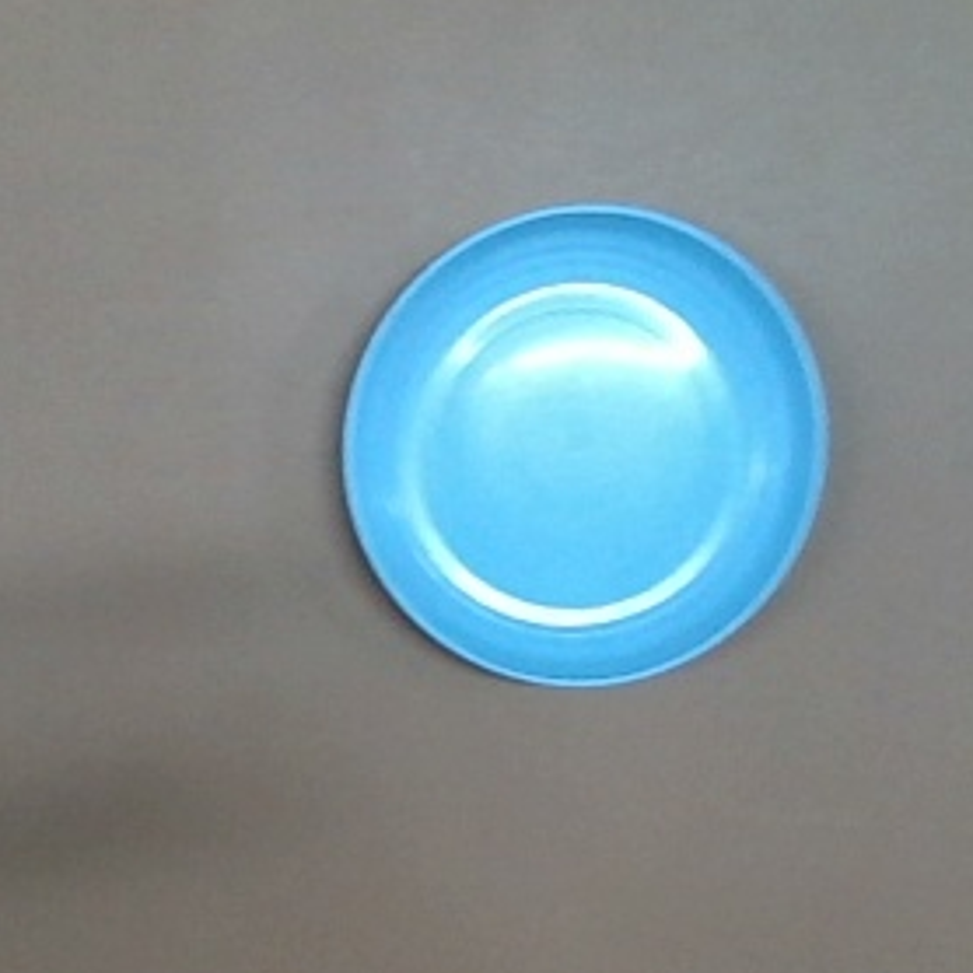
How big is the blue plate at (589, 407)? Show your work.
Real size ≈ 19.8 cm
Edge pixels: (344, 446), (827, 446)
Apparent size = 827 - 344 = 483 px
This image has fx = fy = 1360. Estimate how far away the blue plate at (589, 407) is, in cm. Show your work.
Depth = focal length × real size / apparent size = 1360 × 19.8 / 483 = 55.8 cm
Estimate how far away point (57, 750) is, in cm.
61.0
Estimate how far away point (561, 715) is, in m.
0.601
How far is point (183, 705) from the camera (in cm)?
60.5
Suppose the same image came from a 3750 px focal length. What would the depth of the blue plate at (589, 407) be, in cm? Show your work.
Depth = focal length × real size / apparent size = 3750 × 19.8 / 483 = 153.7 cm
